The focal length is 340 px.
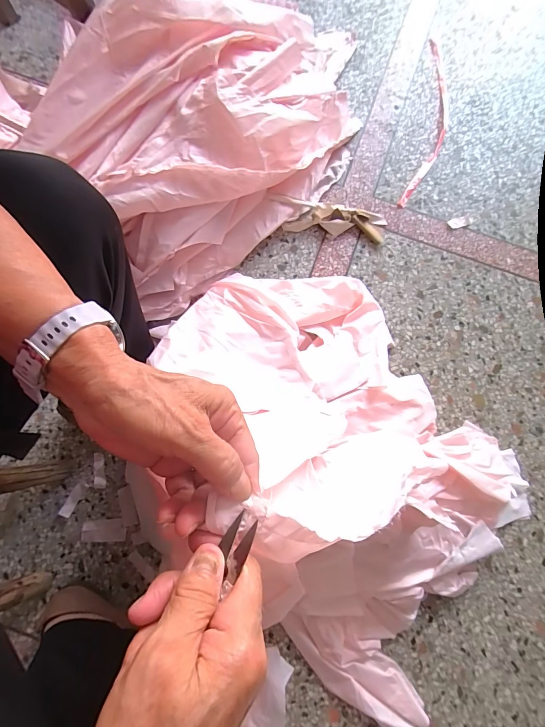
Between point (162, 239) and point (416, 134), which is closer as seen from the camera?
point (162, 239)

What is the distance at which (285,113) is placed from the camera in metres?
0.576

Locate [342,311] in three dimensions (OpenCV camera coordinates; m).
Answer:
(0.126, -0.094, 0.619)

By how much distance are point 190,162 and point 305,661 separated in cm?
81.5

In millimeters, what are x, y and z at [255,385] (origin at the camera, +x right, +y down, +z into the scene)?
(-27, 35, 533)

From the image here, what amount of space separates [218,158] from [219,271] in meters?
0.190

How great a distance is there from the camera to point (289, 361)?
543 millimetres

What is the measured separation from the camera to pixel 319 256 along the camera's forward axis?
0.700 metres

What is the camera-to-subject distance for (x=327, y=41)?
761mm

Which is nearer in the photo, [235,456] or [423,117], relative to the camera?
[235,456]

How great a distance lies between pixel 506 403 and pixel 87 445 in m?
0.776

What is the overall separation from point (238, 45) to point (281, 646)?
980 mm

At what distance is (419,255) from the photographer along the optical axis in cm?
70.6

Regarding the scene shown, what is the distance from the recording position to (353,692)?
52.9 centimetres

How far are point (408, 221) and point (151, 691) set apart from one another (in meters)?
0.798

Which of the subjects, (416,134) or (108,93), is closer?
(108,93)

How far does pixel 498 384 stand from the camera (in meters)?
0.658

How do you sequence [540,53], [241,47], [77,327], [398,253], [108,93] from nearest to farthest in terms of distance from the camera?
[77,327], [108,93], [241,47], [398,253], [540,53]

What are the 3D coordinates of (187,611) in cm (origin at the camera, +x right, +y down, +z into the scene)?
(-4.3, 12.7, 17.5)

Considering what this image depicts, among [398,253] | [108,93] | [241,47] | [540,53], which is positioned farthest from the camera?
[540,53]

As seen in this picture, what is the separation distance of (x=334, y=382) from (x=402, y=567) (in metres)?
0.299

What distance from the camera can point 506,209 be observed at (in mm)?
735

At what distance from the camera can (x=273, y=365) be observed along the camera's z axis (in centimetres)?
54.6
